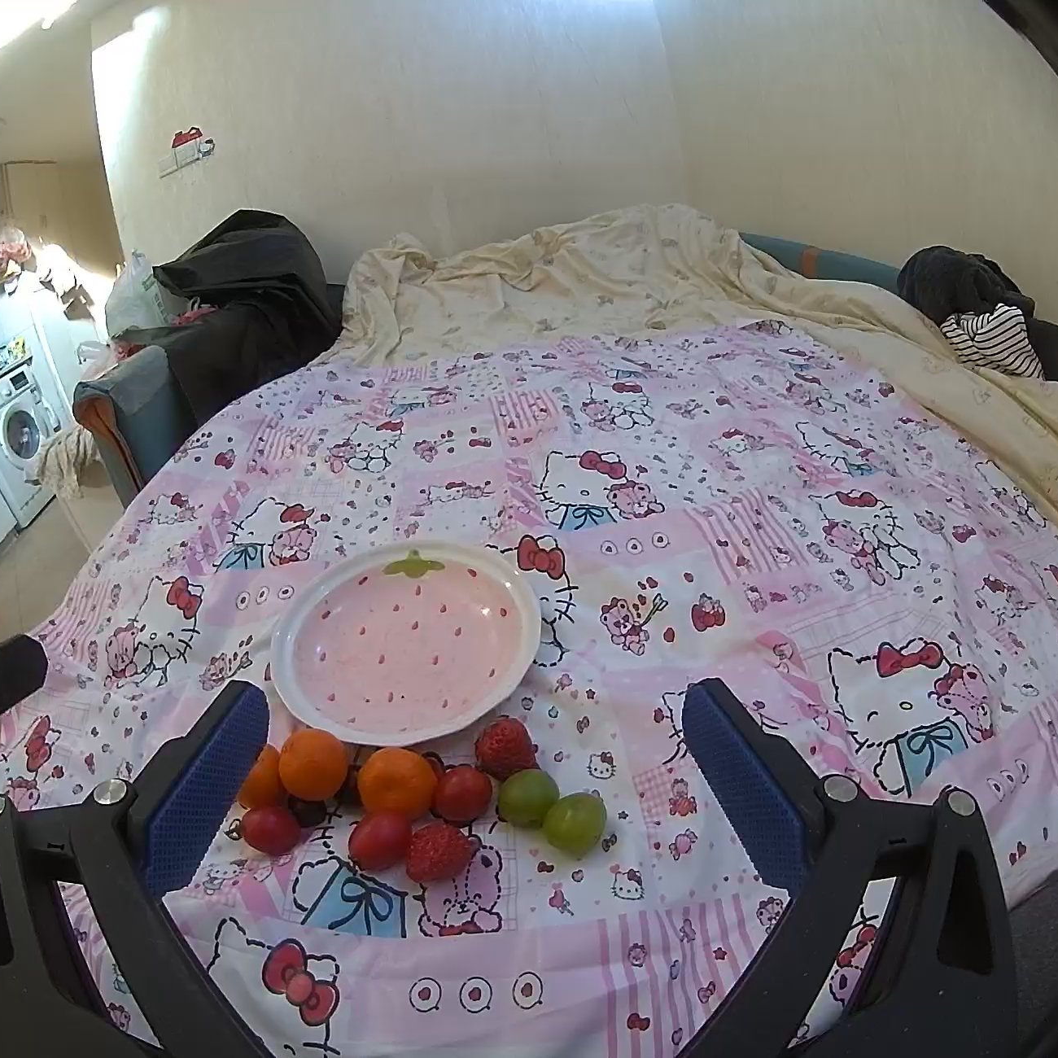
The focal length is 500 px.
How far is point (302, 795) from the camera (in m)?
0.25
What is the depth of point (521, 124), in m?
1.26
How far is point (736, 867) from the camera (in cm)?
18.8
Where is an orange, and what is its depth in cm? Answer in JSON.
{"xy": [395, 780], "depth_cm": 24.8}
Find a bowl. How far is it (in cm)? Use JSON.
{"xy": [408, 640], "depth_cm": 37.8}
